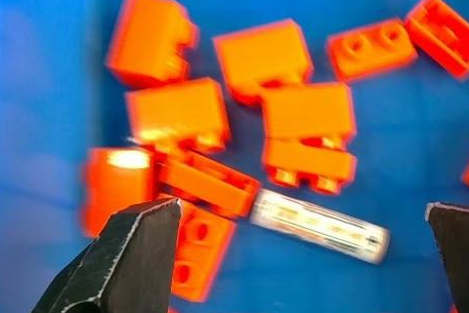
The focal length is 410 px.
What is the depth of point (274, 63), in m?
0.144
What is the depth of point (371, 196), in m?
0.153
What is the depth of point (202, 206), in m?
0.143
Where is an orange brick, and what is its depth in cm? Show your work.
Position in the image: (265, 55)
Edges: (224, 74), (306, 49)
Apparent size = √((306 − 224)² + (74 − 49)²) = 86 px
True size ≈ 3.1 cm
Distance from the camera = focal length × true size / apparent size = 410 × 3.1 / 86 = 14.8 cm
